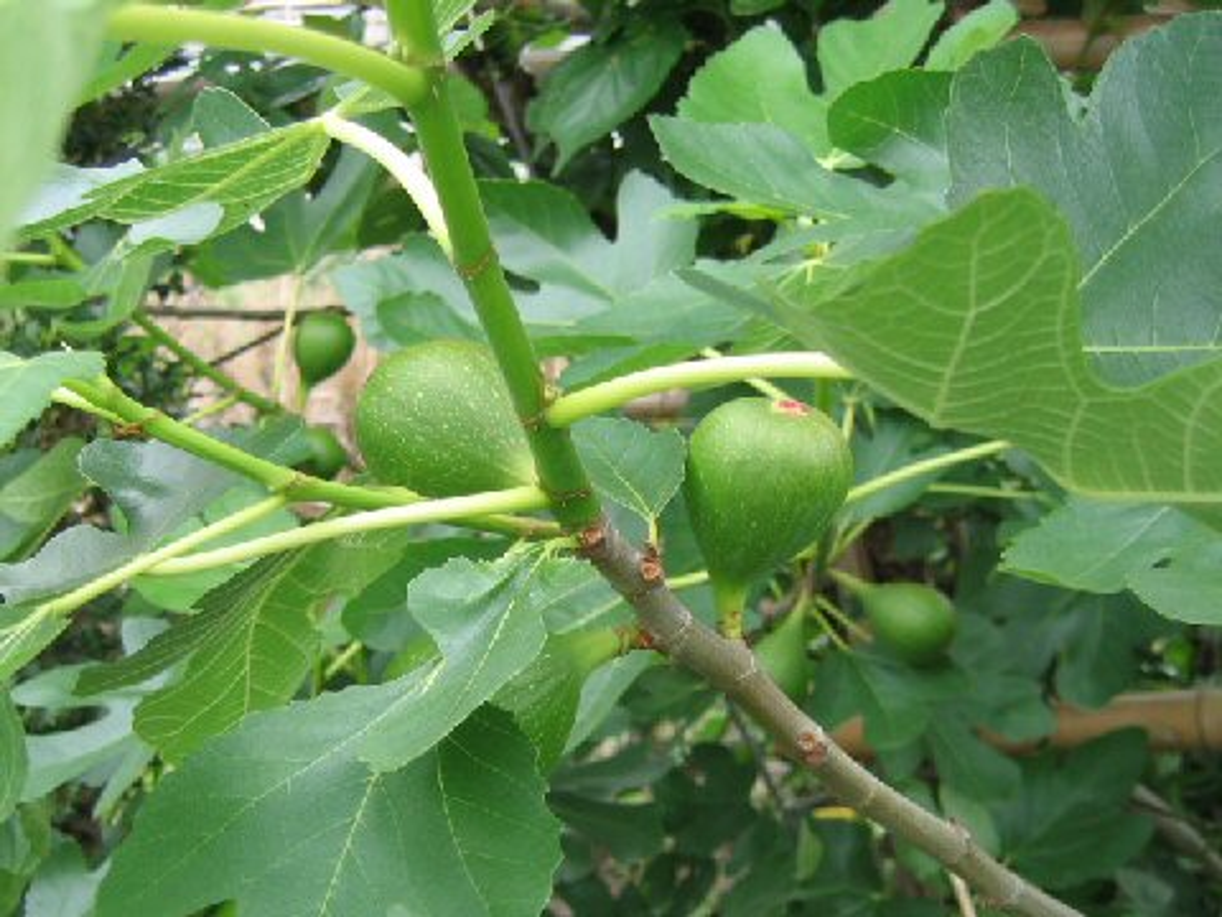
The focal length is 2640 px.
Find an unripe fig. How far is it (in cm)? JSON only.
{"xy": [762, 490], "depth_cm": 59.1}
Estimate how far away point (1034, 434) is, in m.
0.52
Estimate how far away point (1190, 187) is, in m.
0.56
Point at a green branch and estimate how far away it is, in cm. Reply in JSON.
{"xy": [260, 467], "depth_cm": 59.9}
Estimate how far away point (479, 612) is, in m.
0.57
